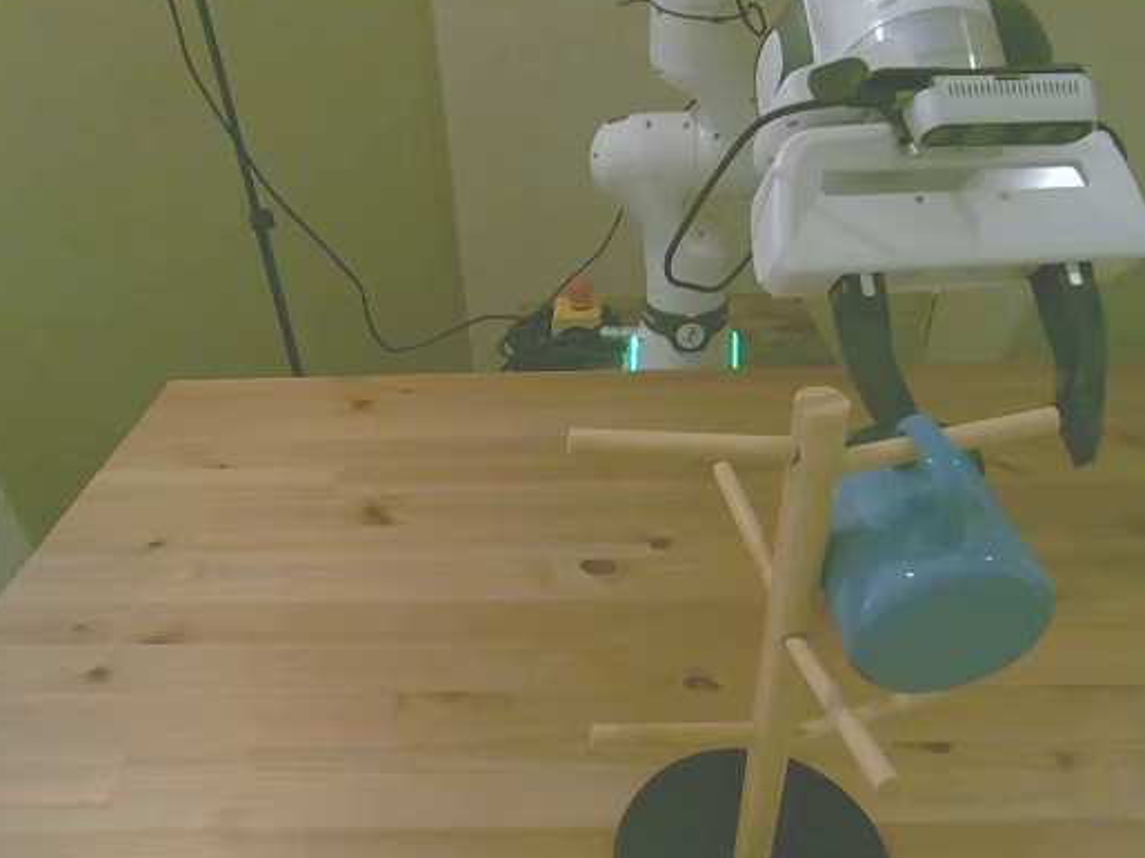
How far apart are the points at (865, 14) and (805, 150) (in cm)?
9.3
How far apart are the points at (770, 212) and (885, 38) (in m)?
0.11
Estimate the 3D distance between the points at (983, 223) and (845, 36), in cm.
12.7
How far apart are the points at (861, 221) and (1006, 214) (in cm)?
7.5
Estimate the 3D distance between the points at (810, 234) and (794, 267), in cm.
1.7
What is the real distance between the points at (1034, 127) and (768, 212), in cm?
15.1
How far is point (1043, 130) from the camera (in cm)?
45.0
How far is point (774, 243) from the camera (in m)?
0.42
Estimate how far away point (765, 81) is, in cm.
56.4
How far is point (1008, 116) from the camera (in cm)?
45.1
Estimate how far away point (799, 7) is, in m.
0.52
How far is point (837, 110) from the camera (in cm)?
43.0
